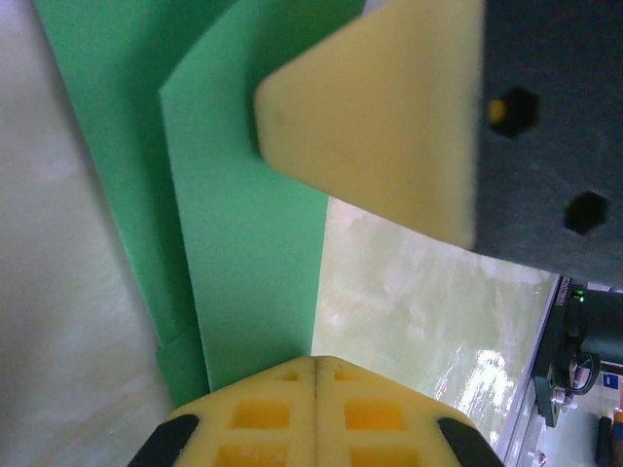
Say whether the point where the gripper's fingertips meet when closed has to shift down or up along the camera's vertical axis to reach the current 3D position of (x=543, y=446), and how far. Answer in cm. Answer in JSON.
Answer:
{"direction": "down", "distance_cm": 15.2}

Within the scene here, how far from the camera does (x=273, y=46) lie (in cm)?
7.3

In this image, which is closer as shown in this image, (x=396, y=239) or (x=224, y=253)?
(x=224, y=253)

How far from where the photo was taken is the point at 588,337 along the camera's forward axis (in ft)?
1.062

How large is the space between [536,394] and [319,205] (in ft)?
1.006

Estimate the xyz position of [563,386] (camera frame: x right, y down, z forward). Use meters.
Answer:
(0.210, 0.128, 0.317)

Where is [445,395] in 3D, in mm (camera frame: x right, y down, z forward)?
(60, 72, 169)

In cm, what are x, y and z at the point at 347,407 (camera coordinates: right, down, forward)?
(0.6, 3.1, 6.9)

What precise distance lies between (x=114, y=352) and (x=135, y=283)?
12 millimetres

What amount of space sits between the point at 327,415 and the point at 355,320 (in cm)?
5.5

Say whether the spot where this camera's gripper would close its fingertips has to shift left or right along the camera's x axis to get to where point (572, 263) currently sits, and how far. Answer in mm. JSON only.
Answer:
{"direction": "right", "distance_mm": 35}

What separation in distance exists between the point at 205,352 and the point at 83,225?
32mm

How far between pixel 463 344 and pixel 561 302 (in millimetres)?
217

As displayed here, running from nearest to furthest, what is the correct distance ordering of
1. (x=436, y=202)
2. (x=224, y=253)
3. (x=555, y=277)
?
(x=436, y=202)
(x=224, y=253)
(x=555, y=277)

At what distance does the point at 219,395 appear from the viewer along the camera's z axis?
70 mm

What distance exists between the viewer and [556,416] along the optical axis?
1.047ft

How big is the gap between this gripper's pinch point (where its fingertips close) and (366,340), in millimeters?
31

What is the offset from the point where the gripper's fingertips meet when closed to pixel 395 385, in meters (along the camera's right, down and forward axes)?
(0.015, 0.000, -0.021)

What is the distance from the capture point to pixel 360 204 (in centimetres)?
5.8

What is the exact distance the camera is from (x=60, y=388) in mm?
60

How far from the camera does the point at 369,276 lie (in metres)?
0.122

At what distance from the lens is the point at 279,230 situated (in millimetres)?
81

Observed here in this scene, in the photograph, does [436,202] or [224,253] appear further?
[224,253]

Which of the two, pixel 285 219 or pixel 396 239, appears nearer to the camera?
pixel 285 219

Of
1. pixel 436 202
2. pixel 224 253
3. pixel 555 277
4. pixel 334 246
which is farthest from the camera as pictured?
pixel 555 277

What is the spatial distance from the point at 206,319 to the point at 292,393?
0.070ft

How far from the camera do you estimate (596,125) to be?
0.045 meters
